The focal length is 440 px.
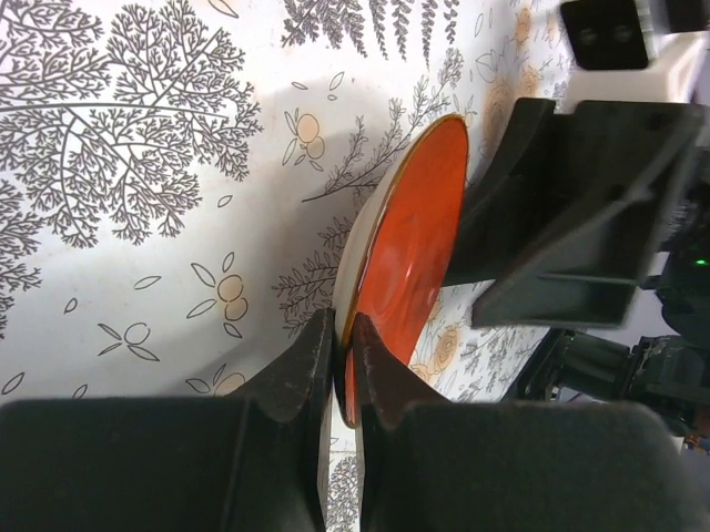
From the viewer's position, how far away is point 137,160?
111 mm

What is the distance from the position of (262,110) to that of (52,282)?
0.250ft

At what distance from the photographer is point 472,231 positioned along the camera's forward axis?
0.222 meters

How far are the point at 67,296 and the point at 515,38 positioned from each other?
0.860ft

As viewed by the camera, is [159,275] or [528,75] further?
[528,75]

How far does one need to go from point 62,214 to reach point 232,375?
72 millimetres

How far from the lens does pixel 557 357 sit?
0.450 metres

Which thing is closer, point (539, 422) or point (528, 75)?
point (539, 422)

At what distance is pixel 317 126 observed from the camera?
0.154 metres

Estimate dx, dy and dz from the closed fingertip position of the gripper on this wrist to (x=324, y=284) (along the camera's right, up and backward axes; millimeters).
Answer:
(-7, 12, -25)

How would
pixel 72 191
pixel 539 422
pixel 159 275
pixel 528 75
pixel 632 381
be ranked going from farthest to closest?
1. pixel 632 381
2. pixel 528 75
3. pixel 159 275
4. pixel 72 191
5. pixel 539 422

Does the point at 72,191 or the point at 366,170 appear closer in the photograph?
the point at 72,191

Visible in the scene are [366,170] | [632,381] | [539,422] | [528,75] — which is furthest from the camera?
[632,381]

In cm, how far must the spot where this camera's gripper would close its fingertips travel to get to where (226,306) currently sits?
3.9

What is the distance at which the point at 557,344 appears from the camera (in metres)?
0.448

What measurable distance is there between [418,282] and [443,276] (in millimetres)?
20

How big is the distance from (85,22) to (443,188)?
13.2 centimetres

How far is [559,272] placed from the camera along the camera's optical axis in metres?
0.186

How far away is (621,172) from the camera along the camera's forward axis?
180mm

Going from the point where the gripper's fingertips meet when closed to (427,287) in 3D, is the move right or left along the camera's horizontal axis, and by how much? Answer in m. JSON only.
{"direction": "right", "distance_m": 0.040}

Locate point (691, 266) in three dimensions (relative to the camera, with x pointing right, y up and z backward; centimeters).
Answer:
(20.9, 0.2, -26.0)

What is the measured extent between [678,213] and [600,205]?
72mm

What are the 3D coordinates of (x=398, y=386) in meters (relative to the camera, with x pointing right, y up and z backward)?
(0.010, -0.023, -0.085)

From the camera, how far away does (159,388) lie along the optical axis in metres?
0.130

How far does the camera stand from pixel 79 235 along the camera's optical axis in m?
0.105

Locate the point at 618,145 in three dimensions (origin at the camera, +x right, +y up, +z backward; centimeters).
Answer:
(11.8, 5.4, -18.7)

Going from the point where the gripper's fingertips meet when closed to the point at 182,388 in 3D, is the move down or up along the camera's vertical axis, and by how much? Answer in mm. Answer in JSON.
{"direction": "down", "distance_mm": 19}
